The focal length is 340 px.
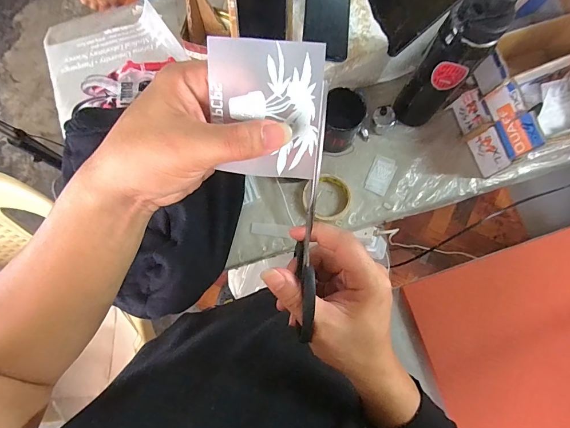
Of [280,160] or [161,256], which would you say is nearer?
[280,160]

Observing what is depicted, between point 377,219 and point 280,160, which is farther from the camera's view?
point 377,219

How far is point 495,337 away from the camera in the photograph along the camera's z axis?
0.487m

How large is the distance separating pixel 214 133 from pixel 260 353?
0.796ft

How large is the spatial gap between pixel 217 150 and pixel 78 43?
28.98 inches

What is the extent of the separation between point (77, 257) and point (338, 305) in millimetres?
194

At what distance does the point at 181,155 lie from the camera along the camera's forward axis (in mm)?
193

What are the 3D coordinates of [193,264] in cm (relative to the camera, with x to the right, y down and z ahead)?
(-14.6, 8.2, 53.5)

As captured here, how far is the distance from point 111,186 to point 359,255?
0.176m

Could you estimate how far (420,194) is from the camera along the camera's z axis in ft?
2.227

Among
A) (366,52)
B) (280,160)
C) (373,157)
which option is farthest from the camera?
(373,157)

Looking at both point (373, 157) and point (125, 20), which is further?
point (125, 20)

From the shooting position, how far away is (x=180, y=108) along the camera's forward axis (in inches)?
8.13

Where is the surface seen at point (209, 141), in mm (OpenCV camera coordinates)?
(-43, -41, 194)

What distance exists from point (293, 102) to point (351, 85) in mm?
542

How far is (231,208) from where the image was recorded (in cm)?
62.1

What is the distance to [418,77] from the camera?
622 millimetres

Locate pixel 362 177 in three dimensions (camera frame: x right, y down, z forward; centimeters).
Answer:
(15.5, -7.1, 68.7)

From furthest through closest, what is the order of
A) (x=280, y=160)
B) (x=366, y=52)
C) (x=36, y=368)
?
(x=366, y=52), (x=36, y=368), (x=280, y=160)

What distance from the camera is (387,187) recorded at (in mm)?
678

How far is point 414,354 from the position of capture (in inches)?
19.36

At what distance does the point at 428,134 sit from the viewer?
2.343 feet

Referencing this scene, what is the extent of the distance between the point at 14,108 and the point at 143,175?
1956 millimetres
